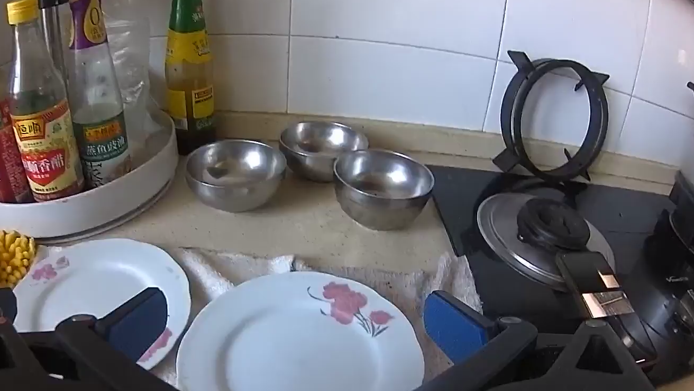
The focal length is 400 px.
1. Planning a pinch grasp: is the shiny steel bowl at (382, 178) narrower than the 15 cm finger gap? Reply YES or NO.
YES
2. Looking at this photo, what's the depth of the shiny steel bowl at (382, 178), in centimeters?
44.7 cm
